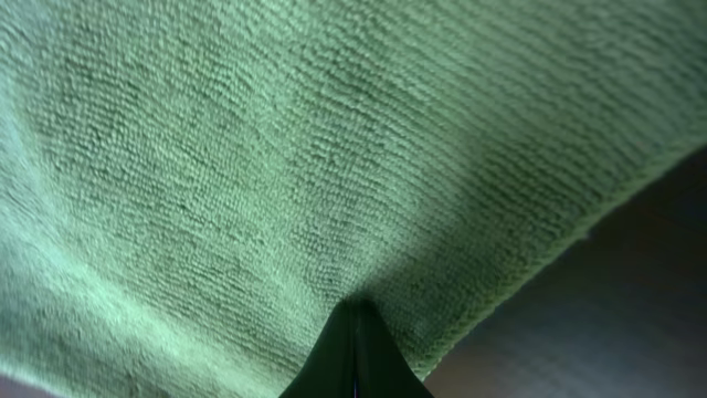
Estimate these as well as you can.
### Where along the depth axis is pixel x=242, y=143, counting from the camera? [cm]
7.7cm

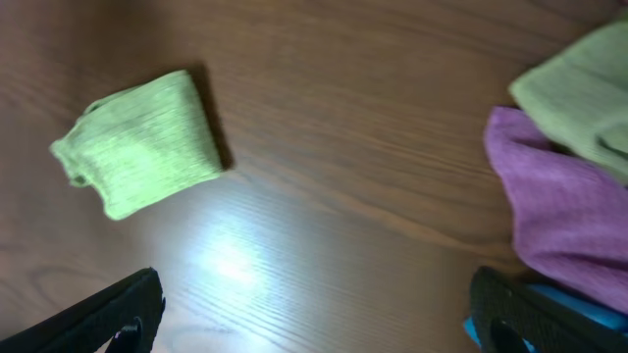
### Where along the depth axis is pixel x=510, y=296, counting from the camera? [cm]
7.6cm

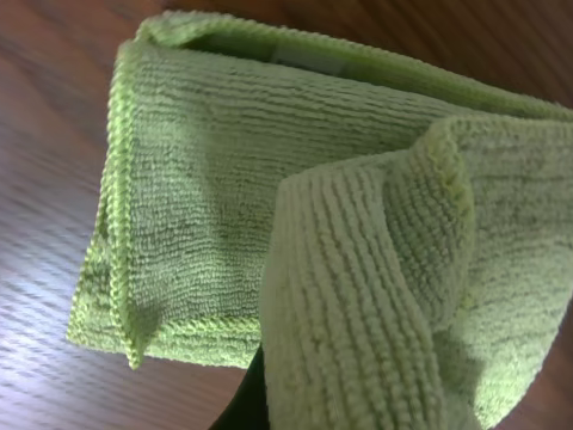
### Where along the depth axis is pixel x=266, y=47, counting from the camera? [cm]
11.0cm

